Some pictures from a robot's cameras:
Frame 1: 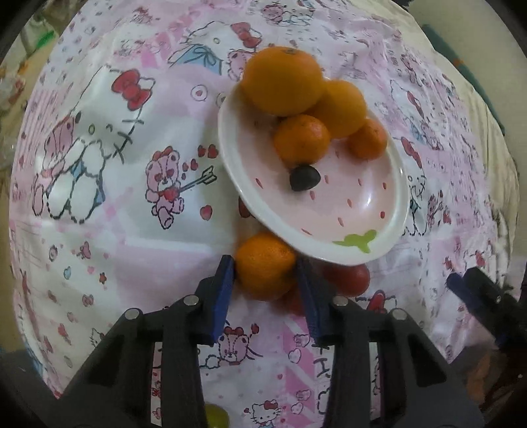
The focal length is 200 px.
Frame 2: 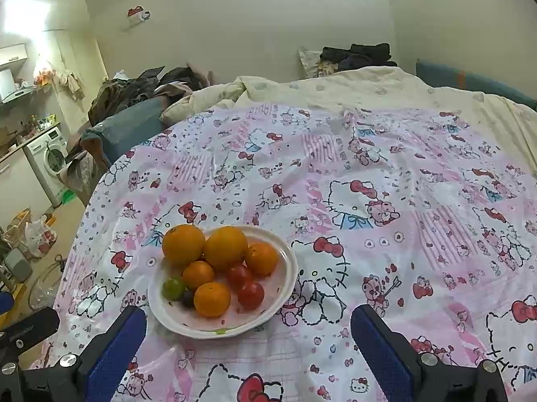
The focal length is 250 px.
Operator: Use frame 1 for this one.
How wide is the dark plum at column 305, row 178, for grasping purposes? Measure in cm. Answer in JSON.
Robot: {"result_cm": 2.4}
